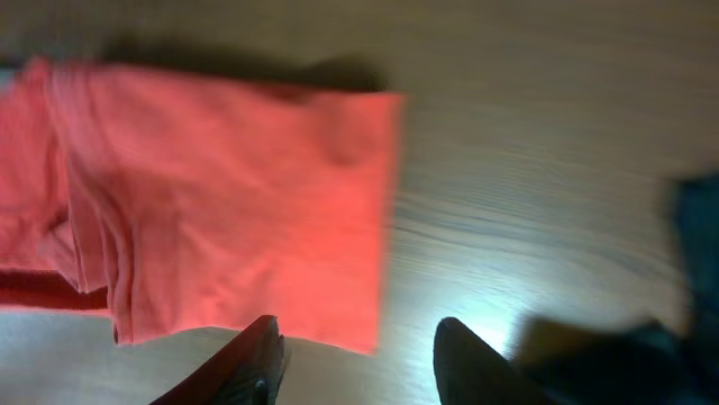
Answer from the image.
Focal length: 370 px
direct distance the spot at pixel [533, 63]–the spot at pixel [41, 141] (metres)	0.31
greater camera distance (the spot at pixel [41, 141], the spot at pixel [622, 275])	spot at pixel [622, 275]
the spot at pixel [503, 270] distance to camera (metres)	0.26
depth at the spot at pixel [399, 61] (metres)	0.23
